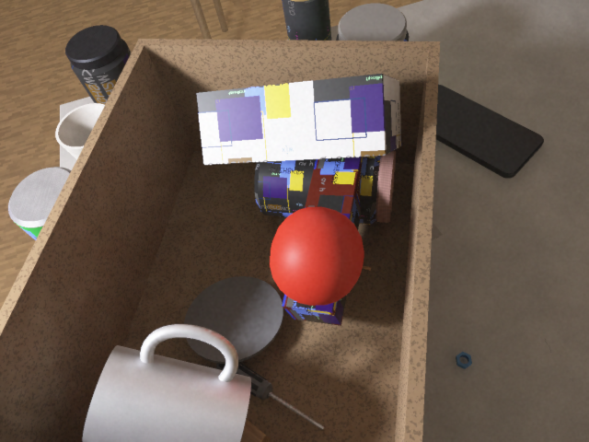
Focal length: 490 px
Query: What's the spatial distance between the mug at pixel (168,394) and the box at pixel (301,120) (centimeters)? No need to be exact.
Result: 23
Query: How much is the distance from the coaster at pixel (236,317) to the phone at pixel (484,134) (centimeters)? No need to be exact.
Result: 36
Query: Estimate the true distance between the spot at pixel (71,413) and the spot at pixel (335,5). In centimeters, please. No need to be exact.
Result: 205
Query: What's the depth of the coaster at pixel (236,317) in this frame (centimeters)? No need to be exact.
Result: 49
Query: the depth at the spot at pixel (84,59) (centimeters)? No need to be exact.
Result: 59
Query: Report the depth value at the mug at pixel (168,394). In centimeters, please. No need to be exact.
Result: 36
